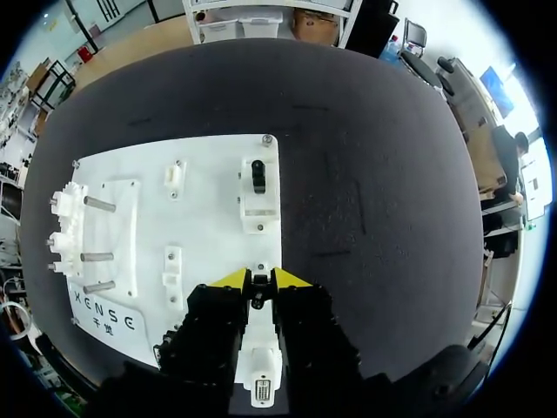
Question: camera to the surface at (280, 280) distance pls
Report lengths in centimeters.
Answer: 9.2

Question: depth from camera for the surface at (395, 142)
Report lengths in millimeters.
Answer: 189

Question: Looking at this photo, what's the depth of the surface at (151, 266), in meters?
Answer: 0.139

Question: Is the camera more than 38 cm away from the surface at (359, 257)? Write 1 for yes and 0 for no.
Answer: 0

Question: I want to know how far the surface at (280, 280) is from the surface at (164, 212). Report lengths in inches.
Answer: 4.8

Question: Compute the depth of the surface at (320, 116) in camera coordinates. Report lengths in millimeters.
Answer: 188

